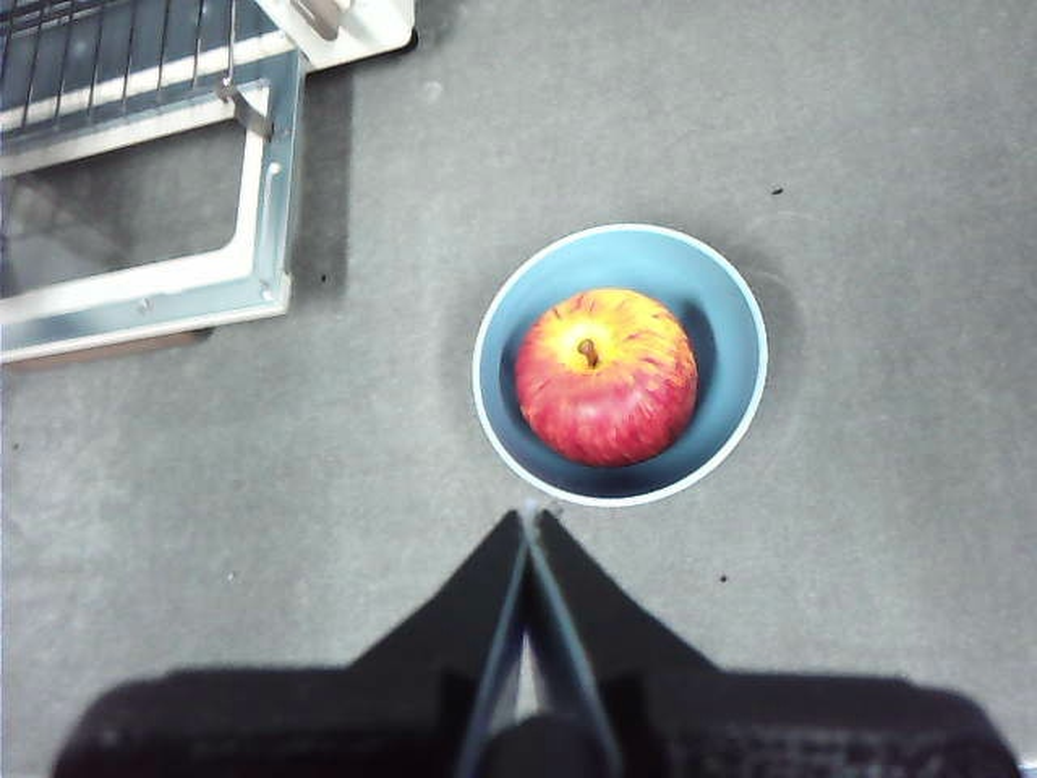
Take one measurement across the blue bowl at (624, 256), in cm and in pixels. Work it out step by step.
Actual size ≈ 11.8 cm
Edges: (473, 365), (765, 365)
Apparent size = 765 - 473 = 292 px
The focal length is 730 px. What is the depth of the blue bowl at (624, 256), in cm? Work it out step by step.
Depth = focal length * actual size / apparent size = 730 * 11.8 / 292 = 29.5 cm
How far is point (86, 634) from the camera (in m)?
0.393
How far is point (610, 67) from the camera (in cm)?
40.6
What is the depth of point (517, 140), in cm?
40.9
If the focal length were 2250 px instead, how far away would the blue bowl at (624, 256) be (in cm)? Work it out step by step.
Depth = focal length * actual size / apparent size = 2250 * 11.8 / 292 = 90.9 cm
